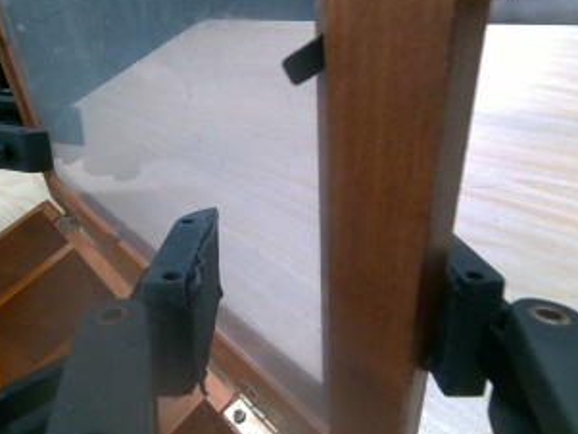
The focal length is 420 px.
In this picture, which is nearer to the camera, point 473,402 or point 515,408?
point 515,408

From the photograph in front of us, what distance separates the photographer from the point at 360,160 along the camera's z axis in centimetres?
5.6

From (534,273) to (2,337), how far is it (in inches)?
10.21

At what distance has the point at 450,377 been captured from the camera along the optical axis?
0.248 ft

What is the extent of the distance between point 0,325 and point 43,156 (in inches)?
3.57

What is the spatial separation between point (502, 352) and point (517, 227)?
0.162 meters

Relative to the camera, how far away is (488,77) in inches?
12.12

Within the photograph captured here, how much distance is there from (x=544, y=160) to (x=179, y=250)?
0.231 meters

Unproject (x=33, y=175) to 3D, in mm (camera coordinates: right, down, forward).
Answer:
(-269, -43, 422)

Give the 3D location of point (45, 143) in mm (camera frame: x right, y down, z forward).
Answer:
(-126, -38, 207)

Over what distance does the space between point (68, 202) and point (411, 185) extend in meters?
0.229

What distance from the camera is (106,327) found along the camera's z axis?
0.202 feet

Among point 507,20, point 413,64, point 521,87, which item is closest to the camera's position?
point 413,64

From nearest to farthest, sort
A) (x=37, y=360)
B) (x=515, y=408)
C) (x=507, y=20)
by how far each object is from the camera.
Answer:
1. (x=515, y=408)
2. (x=37, y=360)
3. (x=507, y=20)

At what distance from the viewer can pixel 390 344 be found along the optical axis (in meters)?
0.069

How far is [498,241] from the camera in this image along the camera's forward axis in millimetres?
210

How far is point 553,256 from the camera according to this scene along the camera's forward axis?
19.6 centimetres

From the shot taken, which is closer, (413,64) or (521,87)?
(413,64)

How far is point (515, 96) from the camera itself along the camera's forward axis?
284 mm

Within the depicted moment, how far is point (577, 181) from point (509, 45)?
0.521 ft

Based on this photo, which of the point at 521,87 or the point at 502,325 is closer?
the point at 502,325

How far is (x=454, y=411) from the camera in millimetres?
162

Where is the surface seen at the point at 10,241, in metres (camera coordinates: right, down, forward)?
(-0.174, 0.015, 0.249)
